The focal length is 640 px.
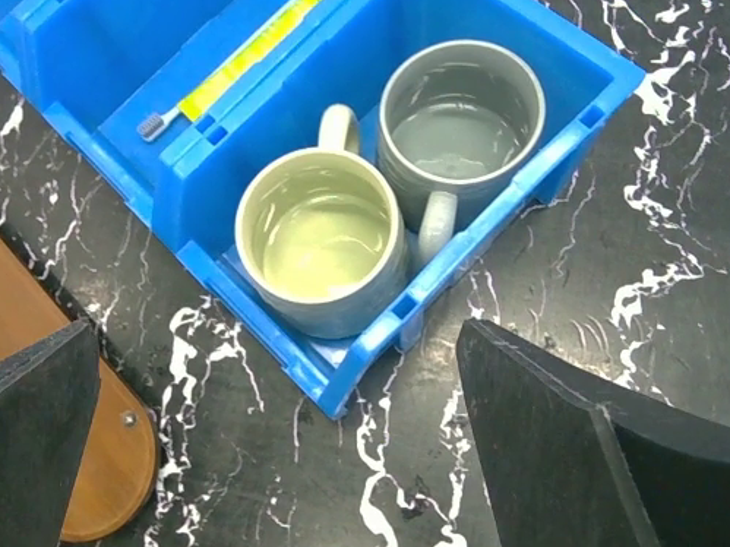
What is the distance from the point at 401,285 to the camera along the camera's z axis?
382 mm

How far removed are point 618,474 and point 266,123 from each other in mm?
311

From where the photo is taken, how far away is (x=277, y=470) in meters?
0.41

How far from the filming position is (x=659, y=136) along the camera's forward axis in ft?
1.46

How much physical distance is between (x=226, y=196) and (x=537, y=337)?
0.21 m

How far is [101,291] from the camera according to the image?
44.4 cm

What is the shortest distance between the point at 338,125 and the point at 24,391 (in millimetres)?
297

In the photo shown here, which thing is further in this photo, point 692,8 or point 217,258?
point 692,8

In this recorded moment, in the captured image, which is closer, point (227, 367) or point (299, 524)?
point (299, 524)

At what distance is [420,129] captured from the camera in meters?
0.44

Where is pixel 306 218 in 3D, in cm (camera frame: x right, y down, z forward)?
(-3.7, -3.4, 38.6)

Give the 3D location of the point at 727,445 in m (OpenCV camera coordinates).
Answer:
(0.041, 0.020, 0.078)

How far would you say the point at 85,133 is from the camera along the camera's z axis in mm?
415

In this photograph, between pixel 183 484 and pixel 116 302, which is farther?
pixel 116 302

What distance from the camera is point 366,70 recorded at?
412 millimetres

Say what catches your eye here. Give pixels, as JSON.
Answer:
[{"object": "lime tube", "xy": [258, 40]}]

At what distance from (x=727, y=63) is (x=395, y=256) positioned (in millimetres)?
283

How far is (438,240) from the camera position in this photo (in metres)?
0.35
